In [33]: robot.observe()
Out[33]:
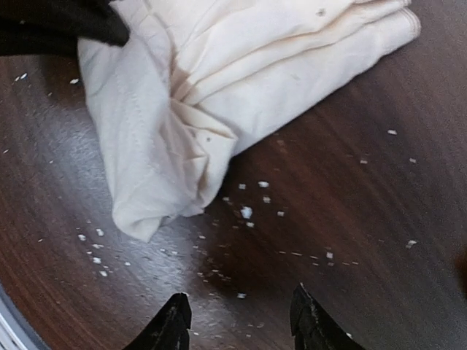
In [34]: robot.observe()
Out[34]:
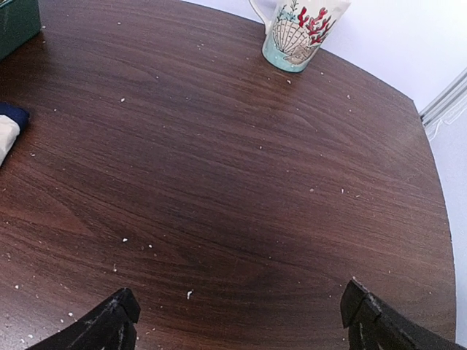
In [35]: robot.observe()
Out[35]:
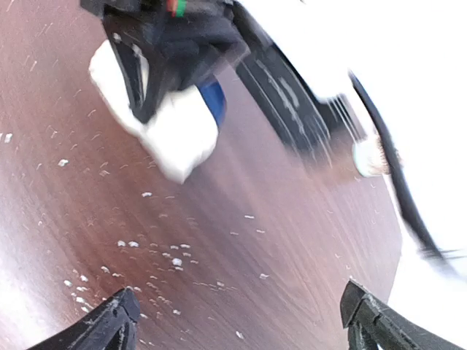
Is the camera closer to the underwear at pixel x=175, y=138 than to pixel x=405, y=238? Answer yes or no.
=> yes
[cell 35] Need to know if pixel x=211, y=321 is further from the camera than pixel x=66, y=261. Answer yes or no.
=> yes
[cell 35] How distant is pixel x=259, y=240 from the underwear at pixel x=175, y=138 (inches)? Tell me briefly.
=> About 6.0 inches.
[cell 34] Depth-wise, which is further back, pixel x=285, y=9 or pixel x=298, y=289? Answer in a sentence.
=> That would be pixel x=285, y=9.
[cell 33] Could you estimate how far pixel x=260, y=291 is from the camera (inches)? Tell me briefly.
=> Estimated at 4.6 inches.
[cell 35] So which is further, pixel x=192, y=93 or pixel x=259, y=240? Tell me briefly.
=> Pixel x=259, y=240.
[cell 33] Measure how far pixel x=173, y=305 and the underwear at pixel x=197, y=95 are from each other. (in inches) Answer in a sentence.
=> It's about 3.4 inches.
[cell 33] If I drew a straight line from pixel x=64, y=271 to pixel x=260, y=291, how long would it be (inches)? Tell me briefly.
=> 4.5 inches or so.
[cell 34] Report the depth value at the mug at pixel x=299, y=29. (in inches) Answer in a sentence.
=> Its depth is about 11.0 inches.
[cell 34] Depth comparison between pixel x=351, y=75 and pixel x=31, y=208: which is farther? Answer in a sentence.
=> Pixel x=351, y=75 sits farther back.
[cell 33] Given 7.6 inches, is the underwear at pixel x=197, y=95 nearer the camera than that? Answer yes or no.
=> yes
